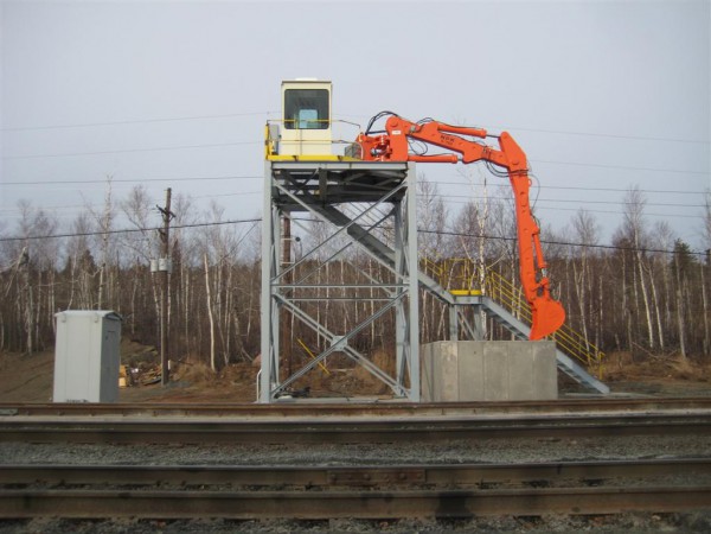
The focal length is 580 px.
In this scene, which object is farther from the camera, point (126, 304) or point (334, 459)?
point (126, 304)

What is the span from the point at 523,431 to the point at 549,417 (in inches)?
109

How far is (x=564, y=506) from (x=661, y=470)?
1821 mm

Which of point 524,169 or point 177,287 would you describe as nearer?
point 524,169

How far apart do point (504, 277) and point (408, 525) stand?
34874mm

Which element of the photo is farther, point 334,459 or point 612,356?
point 612,356

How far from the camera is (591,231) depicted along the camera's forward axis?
49750mm

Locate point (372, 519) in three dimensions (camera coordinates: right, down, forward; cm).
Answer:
(17, 251, 582)

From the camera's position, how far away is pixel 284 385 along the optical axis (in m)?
15.7

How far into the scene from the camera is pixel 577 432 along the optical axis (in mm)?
8586

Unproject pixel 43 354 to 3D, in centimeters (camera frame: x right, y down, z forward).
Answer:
(-2196, 613, 4106)

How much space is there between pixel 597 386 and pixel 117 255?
44.5 meters

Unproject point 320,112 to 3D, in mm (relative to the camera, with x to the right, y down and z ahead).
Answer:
(-994, -4396, 16594)

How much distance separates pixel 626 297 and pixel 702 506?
3896cm

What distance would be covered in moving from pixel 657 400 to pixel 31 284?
52.0 meters

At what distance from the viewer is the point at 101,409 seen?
11.7 m

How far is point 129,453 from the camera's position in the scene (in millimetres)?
8172

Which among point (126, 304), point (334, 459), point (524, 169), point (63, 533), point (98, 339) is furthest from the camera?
point (126, 304)

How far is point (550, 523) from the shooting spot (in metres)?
5.78

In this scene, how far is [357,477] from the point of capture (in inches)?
261

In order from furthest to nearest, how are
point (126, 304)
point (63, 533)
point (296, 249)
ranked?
1. point (126, 304)
2. point (296, 249)
3. point (63, 533)

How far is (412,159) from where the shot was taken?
16.7m

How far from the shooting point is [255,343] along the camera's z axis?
130 feet
